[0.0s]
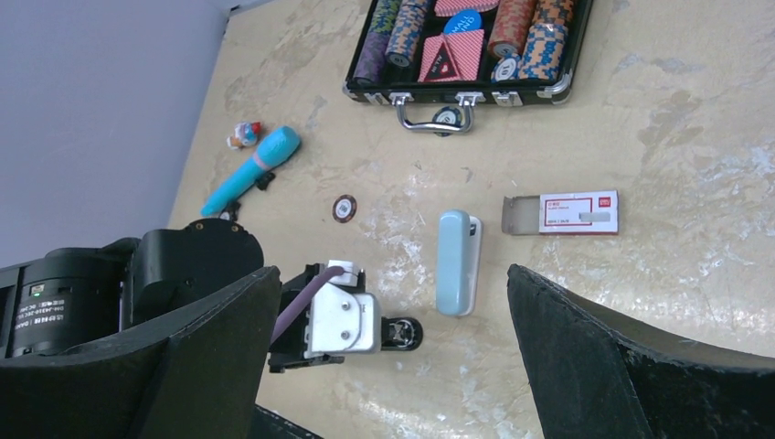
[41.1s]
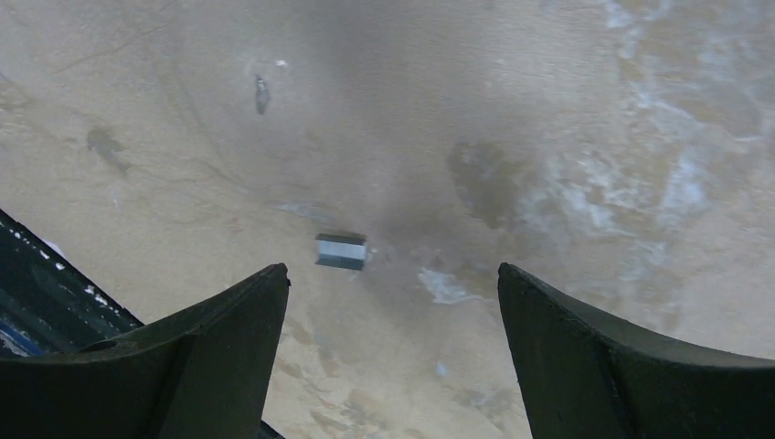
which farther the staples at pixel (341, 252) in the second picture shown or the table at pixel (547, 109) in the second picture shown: staples
